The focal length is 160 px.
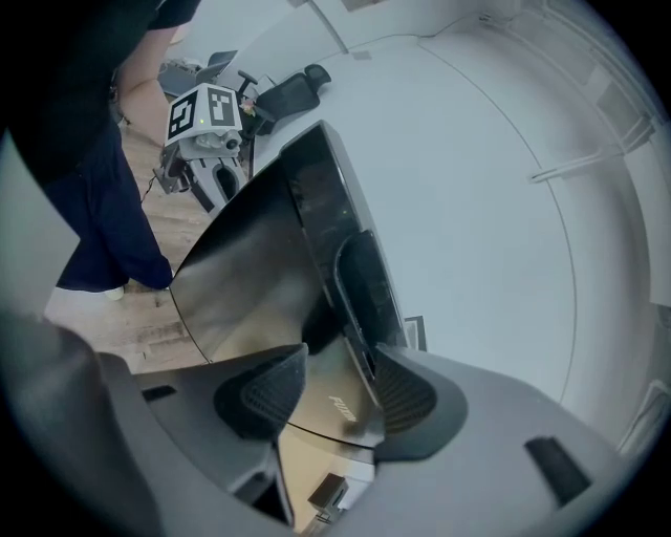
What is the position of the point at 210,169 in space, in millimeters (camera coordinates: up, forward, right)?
(122, 148, -160)

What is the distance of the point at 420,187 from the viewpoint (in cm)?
73.5

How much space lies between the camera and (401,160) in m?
0.77

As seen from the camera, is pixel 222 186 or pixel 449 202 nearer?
pixel 222 186

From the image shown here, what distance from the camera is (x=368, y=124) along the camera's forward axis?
85.5 centimetres

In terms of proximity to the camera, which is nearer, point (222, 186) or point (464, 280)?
point (222, 186)

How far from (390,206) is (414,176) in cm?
21.4

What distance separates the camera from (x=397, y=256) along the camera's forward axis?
801 millimetres

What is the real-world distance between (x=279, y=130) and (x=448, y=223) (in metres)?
1.78

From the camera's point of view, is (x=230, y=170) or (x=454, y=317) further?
(x=454, y=317)

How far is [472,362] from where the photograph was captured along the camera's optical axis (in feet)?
2.00

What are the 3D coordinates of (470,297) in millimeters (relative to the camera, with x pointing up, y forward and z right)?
(-149, 637, 645)

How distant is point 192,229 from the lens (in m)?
0.89

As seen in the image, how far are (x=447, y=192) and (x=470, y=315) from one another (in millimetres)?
628

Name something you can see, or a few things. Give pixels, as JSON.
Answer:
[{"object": "door", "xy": [262, 274]}]

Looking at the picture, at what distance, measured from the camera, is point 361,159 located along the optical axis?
885mm

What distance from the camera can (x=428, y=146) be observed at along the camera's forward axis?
69.8cm

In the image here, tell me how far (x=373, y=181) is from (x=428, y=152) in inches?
14.11
